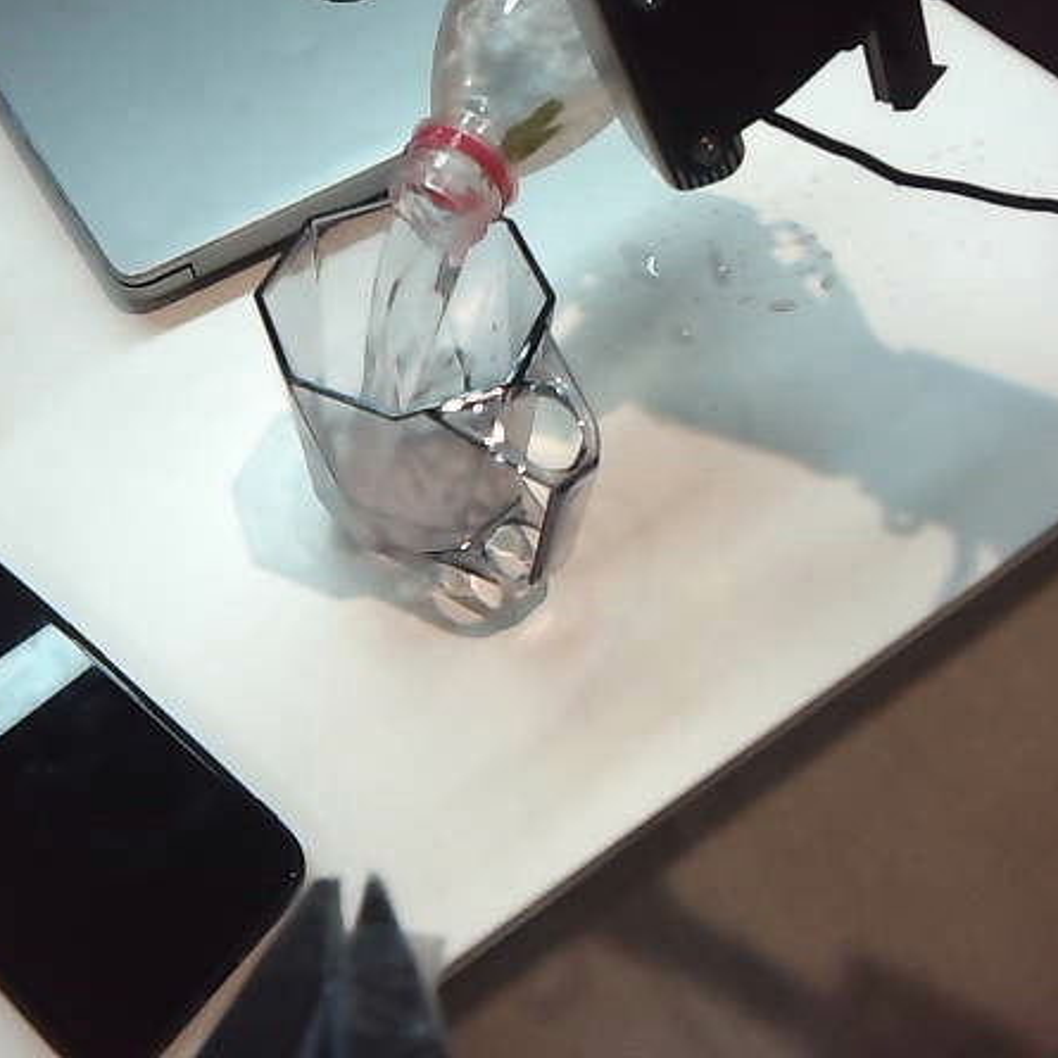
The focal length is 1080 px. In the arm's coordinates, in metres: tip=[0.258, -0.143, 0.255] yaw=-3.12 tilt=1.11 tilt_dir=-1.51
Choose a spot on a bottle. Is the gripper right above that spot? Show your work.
Bottle: pixel (519, 96)
Where the gripper would land: below the image
Gap right in the image ≈ 0.017 m
Gap up in the image ≈ 0.231 m
Image right, in the arm's axes = (cos(yaw), sin(yaw)) = (cos(-3.12), sin(-3.12)) = (-1.000, -0.022)
Image up, in the arm's axes = (-sin(yaw), cos(yaw)) = (0.022, -1.000)
Move = gap right × image right + gap up × image up = 0.017 × (-1.000, -0.022) + 0.231 × (0.022, -1.000) = (-0.012, -0.231) m
Goal = tip + move = (0.258, -0.143) + (-0.012, -0.231) = (0.246, -0.374) m
Distance to move = √((-0.012)² + (-0.231)²) = 0.231 m
Lined up (within 0.02 m)? 0.231 ≥ 0.02, so no
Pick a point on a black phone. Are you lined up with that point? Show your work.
Black phone: pixel (82, 845)
Where the gripper would land: below the image
Gap right in the image ≈ -0.113 m
Gap up in the image ≈ 0.068 m
Image right, in the arm's axes = (cos(yaw), sin(yaw)) = (cos(-3.12), sin(-3.12)) = (-1.000, -0.022)
Image up, in the arm's axes = (-sin(yaw), cos(yaw)) = (0.022, -1.000)
Move = gap right × image right + gap up × image up = -0.113 × (-1.000, -0.022) + 0.068 × (0.022, -1.000) = (0.114, -0.066) m
Goal = tip + move = (0.258, -0.143) + (0.114, -0.066) = (0.372, -0.209) m
Distance to move = √(0.114² + (-0.066)²) = 0.132 m
Lined up (within 0.02 m)? 0.132 ≥ 0.02, so no
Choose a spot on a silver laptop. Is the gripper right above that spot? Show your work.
Silver laptop: pixel (212, 77)
Where the gripper would land: below the image
Gap right in the image ≈ -0.114 m
Gap up in the image ≈ 0.385 m
Image right, in the arm's axes = (cos(yaw), sin(yaw)) = (cos(-3.12), sin(-3.12)) = (-1.000, -0.022)
Image up, in the arm's axes = (-sin(yaw), cos(yaw)) = (0.022, -1.000)
Move = gap right × image right + gap up × image up = -0.114 × (-1.000, -0.022) + 0.385 × (0.022, -1.000) = (0.122, -0.382) m
Goal = tip + move = (0.258, -0.143) + (0.122, -0.382) = (0.380, -0.525) m
Distance to move = √(0.122² + (-0.382)²) = 0.401 m
Lined up (within 0.02 m)? 0.401 ≥ 0.02, so no
